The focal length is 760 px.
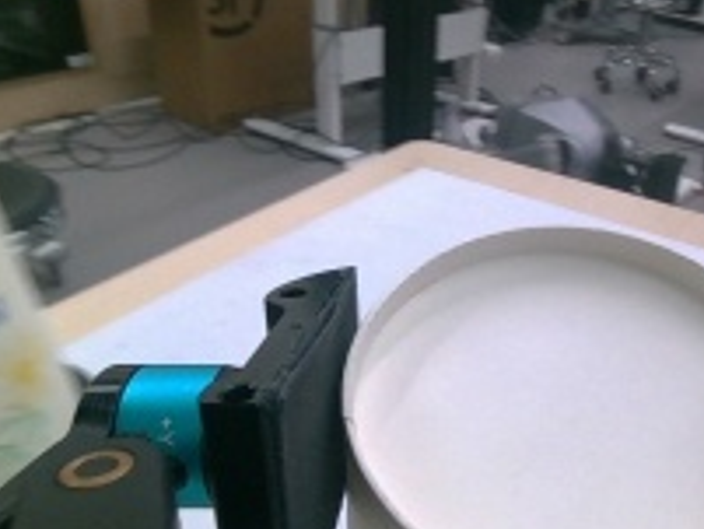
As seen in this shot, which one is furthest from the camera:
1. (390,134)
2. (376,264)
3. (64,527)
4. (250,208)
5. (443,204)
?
(250,208)

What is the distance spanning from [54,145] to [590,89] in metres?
2.043

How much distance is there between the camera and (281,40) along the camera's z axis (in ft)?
8.813

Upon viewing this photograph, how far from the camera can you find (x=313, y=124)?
2637 mm

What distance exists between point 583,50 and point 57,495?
406.3 centimetres

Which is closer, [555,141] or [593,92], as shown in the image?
[555,141]

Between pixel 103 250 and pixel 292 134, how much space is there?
2.666 feet

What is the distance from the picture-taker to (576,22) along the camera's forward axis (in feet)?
13.723

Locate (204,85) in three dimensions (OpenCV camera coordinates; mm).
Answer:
(-448, -563, 2589)

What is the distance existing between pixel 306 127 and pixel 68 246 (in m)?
0.921

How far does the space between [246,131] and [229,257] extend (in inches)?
84.84

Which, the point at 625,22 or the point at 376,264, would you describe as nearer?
the point at 376,264

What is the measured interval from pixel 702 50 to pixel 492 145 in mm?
2255

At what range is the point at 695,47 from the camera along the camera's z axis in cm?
392.9

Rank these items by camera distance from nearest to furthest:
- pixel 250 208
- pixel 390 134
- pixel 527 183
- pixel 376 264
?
pixel 376 264 → pixel 527 183 → pixel 390 134 → pixel 250 208

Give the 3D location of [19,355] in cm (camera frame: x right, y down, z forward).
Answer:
(-7.0, 2.0, 17.9)

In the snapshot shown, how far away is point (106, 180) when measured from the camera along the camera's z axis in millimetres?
2320

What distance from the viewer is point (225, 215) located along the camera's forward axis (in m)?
2.102

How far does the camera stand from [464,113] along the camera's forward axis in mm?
2665

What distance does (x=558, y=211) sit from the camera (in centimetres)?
63.1

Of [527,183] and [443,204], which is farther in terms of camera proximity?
[527,183]

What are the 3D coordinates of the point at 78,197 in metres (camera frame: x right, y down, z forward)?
(-0.709, -0.171, 2.209)

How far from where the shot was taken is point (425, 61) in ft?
4.821
